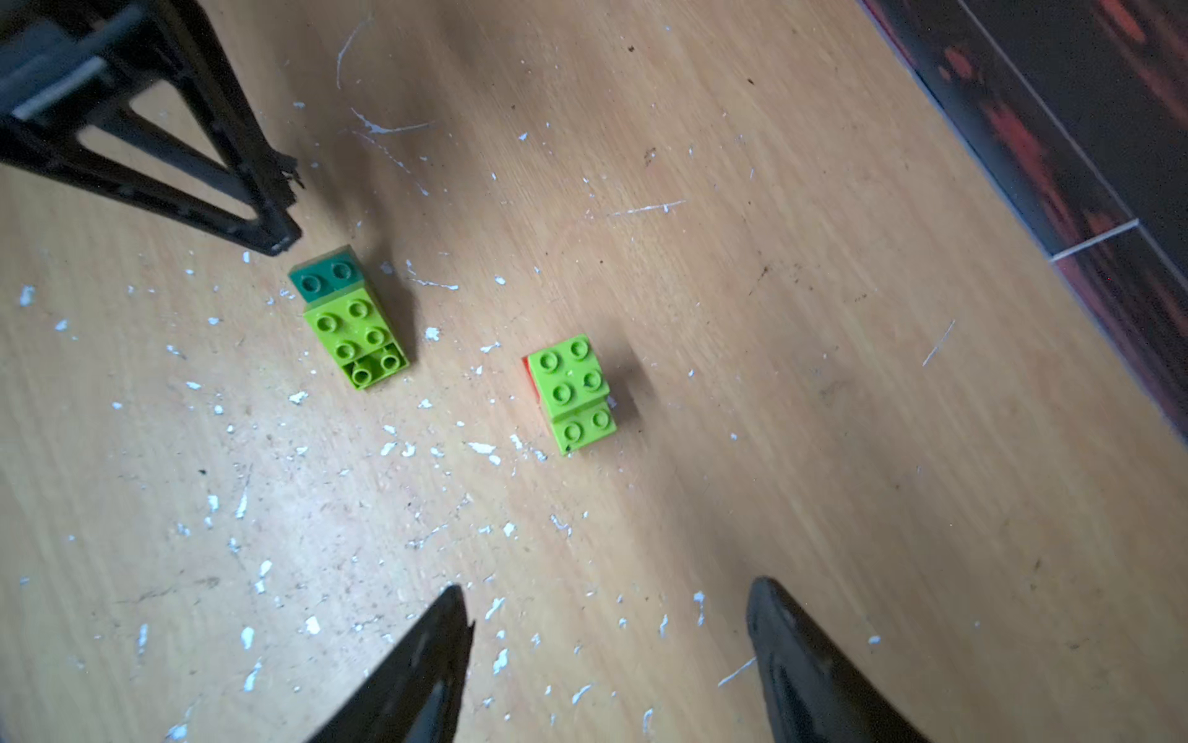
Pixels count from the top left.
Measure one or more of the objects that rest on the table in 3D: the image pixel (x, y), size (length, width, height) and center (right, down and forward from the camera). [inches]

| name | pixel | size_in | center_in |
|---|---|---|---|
| green toy brick | [572, 387] | [1.8, 1.3, 2.4] | [-0.5, 0.7, 9.0] |
| green toy brick | [349, 322] | [1.6, 1.3, 1.5] | [-5.1, -0.6, 9.2] |

